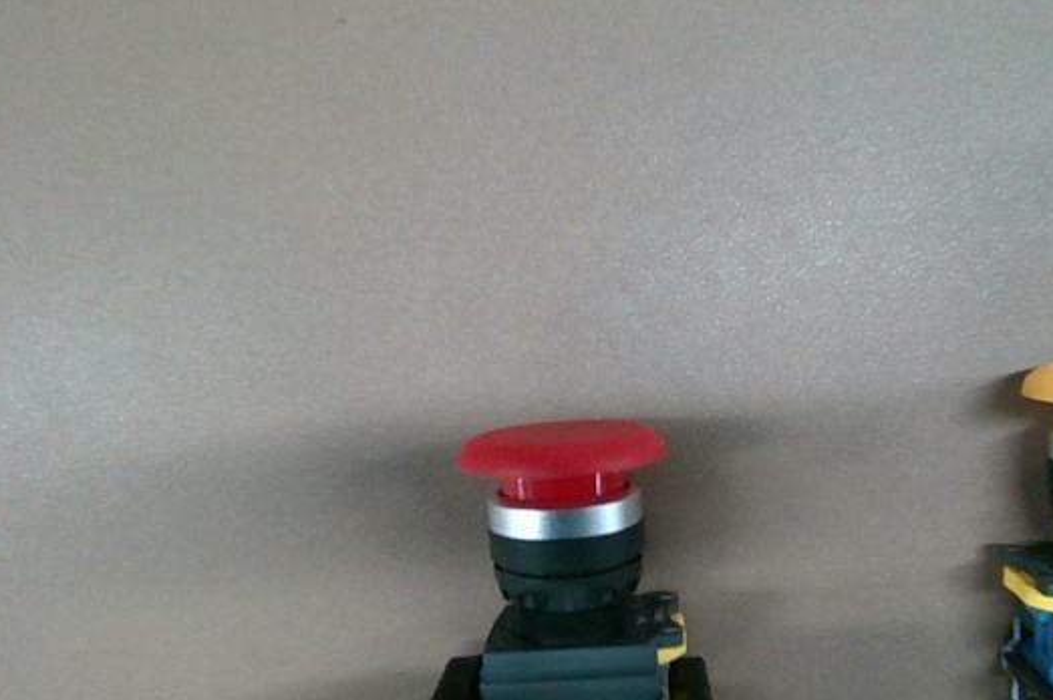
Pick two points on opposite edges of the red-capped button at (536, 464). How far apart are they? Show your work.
Real size ≈ 3.4 cm
Edge pixels: (460, 464), (645, 464)
Size in the image = 645 − 460 = 185 px
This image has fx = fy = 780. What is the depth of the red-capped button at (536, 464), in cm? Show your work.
Depth = focal length × real size / size in the image = 780 × 3.4 / 185 = 14.3 cm
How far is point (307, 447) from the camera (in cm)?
16.9
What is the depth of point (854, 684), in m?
0.164
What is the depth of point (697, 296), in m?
0.161
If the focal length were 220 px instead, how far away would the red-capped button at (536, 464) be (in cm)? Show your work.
Depth = focal length × real size / size in the image = 220 × 3.4 / 185 = 4.0 cm
